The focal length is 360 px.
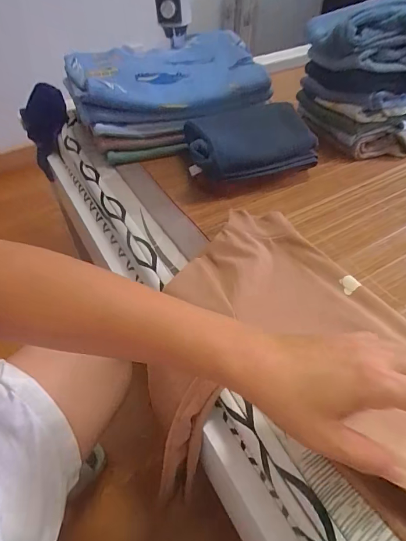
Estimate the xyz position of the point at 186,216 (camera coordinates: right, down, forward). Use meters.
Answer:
(-0.026, -0.085, 0.568)

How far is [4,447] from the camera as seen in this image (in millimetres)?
406

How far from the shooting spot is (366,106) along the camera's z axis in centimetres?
61.1

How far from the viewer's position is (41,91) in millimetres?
769

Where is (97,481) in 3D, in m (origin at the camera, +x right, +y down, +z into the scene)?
(-0.203, 0.405, 0.693)

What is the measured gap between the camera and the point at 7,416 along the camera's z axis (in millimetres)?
414

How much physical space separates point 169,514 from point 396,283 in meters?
0.560

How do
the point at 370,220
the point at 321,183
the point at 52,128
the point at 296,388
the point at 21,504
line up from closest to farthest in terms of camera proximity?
the point at 296,388 < the point at 21,504 < the point at 370,220 < the point at 321,183 < the point at 52,128

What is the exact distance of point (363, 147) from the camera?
0.670m

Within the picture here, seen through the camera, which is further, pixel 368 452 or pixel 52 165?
pixel 52 165

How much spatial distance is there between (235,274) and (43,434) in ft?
0.993

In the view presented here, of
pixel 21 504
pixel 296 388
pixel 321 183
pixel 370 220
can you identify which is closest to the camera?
pixel 296 388

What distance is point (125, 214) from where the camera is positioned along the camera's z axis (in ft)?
1.870

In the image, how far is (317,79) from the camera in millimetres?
678

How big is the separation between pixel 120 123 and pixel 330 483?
0.594 m

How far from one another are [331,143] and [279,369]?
57.7cm

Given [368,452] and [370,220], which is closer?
[368,452]

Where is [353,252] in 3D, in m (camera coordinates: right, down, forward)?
(0.213, -0.025, 0.512)

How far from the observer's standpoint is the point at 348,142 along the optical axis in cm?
67.2

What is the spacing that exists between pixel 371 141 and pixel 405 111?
6.7cm

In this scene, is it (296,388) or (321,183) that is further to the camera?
(321,183)

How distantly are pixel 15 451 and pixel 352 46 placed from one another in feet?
2.388

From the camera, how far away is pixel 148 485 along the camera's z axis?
69.3cm
